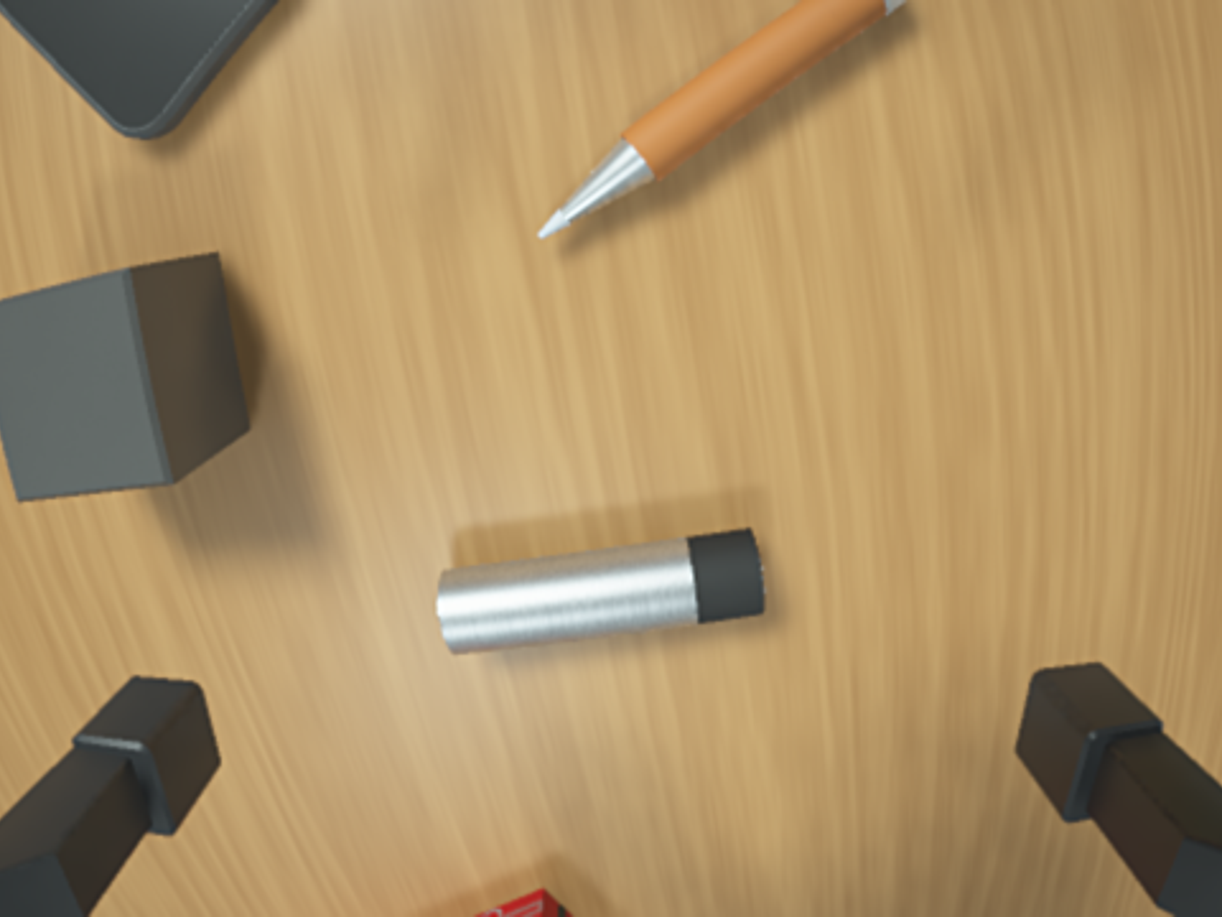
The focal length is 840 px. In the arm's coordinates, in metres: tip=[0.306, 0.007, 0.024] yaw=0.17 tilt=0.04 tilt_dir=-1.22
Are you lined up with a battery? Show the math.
Battery: pixel (602, 592)
Spot straight below the gripper: (610, 471)
Gap right in the image ≈ -0.002 m
Gap up in the image ≈ -0.019 m
Image right, in the arm's axes = (cos(yaw), sin(yaw)) = (cos(0.17), sin(0.17)) = (0.986, 0.169)
Image up, in the arm's axes = (-sin(yaw), cos(yaw)) = (-0.169, 0.986)
Move = gap right · image right + gap up · image up = -0.002 · (0.986, 0.169) + (-0.019) · (-0.169, 0.986) = (0.001, -0.019) m
Target = tip + move = (0.306, 0.007) + (0.001, -0.019) = (0.307, -0.012) m
Distance to move = √(0.001² + (-0.019)²) = 0.019 m
Lined up (within 0.02 m)? 0.019 < 0.02, so yes
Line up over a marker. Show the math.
Marker: pixel (719, 98)
Spot straight below the gripper: (610, 471)
Gap right in the image ≈ 0.021 m
Gap up in the image ≈ 0.074 m
Image right, in the arm's axes = (cos(yaw), sin(yaw)) = (cos(0.17), sin(0.17)) = (0.986, 0.169)
Image up, in the arm's axes = (-sin(yaw), cos(yaw)) = (-0.169, 0.986)
Move = gap right · image right + gap up · image up = 0.021 · (0.986, 0.169) + 0.074 · (-0.169, 0.986) = (0.008, 0.077) m
Target = tip + move = (0.306, 0.007) + (0.008, 0.077) = (0.314, 0.084) m
Distance to move = √(0.008² + 0.077²) = 0.077 m
Already lined up (within 0.02 m)? 0.077 ≥ 0.02, so no
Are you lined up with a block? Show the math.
Block: pixel (113, 378)
Spot straight below the gripper: (610, 471)
Gap right in the image ≈ -0.085 m
Gap up in the image ≈ 0.031 m
Image right, in the arm's axes = (cos(yaw), sin(yaw)) = (cos(0.17), sin(0.17)) = (0.986, 0.169)
Image up, in the arm's axes = (-sin(yaw), cos(yaw)) = (-0.169, 0.986)
Move = gap right · image right + gap up · image up = -0.085 · (0.986, 0.169) + 0.031 · (-0.169, 0.986) = (-0.089, 0.016) m
Target = tip + move = (0.306, 0.007) + (-0.089, 0.016) = (0.217, 0.023) m
Distance to move = √((-0.089)² + 0.016²) = 0.090 m
Lined up (within 0.02 m)? 0.090 ≥ 0.02, so no
